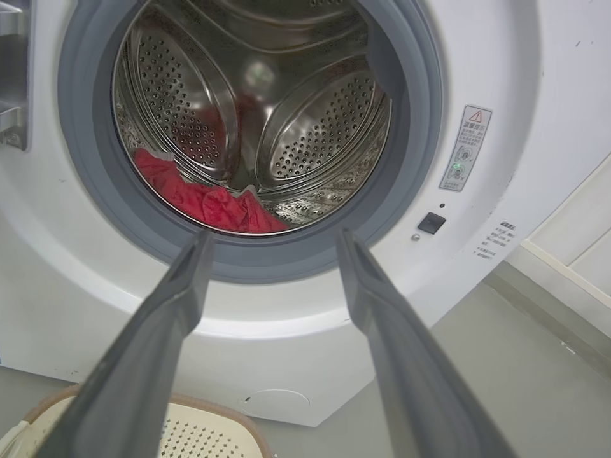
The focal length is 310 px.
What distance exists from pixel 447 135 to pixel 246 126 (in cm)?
45.4

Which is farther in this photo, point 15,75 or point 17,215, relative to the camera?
point 17,215

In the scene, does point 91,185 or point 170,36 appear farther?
point 170,36

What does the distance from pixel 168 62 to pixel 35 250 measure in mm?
441

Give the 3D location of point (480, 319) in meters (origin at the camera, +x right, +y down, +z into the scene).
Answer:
(0.660, 0.342, 1.235)

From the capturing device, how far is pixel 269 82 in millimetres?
604

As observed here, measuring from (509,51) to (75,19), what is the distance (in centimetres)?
33.9

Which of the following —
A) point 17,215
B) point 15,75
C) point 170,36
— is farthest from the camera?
point 170,36

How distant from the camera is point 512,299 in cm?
148.7

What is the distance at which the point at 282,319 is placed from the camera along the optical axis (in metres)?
0.421

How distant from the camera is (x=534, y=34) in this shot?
237 mm

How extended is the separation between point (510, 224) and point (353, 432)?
0.535 meters

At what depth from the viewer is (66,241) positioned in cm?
32.3

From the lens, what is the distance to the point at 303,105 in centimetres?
63.9

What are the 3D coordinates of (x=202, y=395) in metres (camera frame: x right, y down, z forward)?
(-0.165, 0.269, 0.495)

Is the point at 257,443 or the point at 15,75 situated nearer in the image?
the point at 15,75

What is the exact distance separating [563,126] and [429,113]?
0.382ft

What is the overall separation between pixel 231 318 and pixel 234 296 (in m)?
0.038

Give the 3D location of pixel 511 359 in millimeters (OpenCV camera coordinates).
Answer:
(707, 449, 1121)

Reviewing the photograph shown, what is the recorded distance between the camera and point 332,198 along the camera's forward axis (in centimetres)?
65.5

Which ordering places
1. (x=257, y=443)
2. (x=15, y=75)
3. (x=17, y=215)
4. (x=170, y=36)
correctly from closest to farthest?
1. (x=15, y=75)
2. (x=17, y=215)
3. (x=257, y=443)
4. (x=170, y=36)

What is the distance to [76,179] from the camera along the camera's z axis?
0.286 metres

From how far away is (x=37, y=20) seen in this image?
0.211 meters
